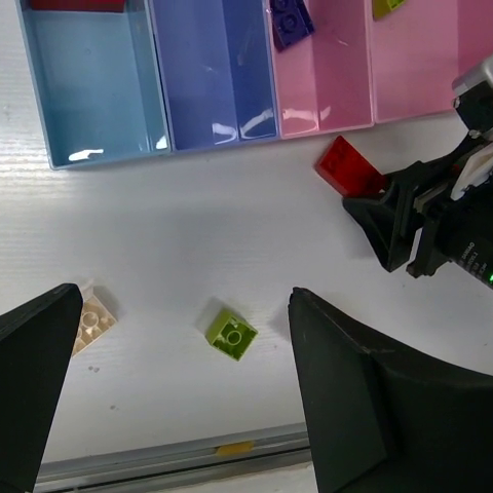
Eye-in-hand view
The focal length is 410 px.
forward gripper travel left to the green lego @ (231, 334) = 0.09 m.
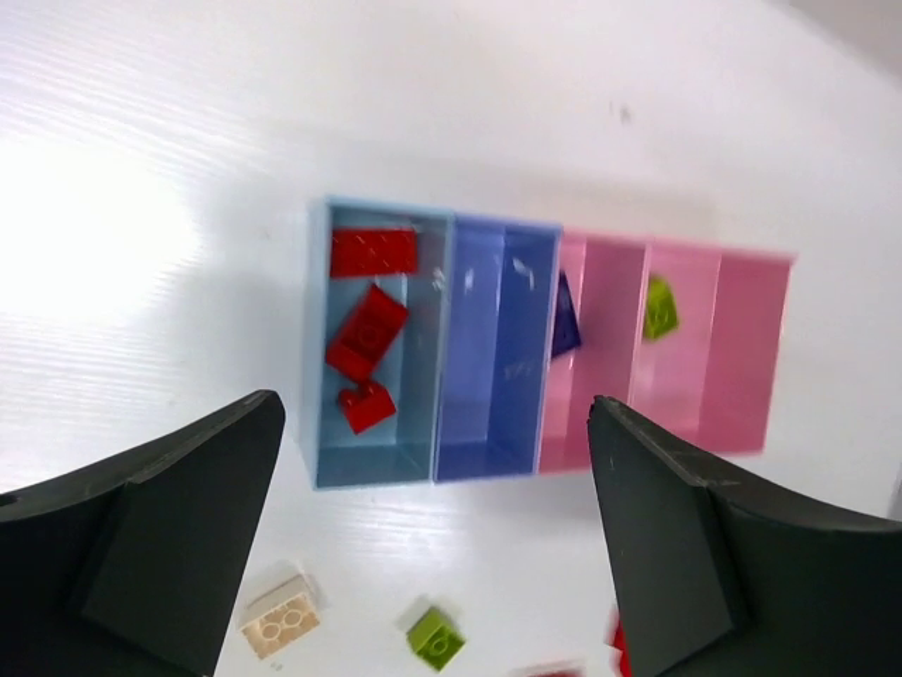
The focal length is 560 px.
forward gripper travel left to the light blue bin @ (392, 452) = 0.11 m.
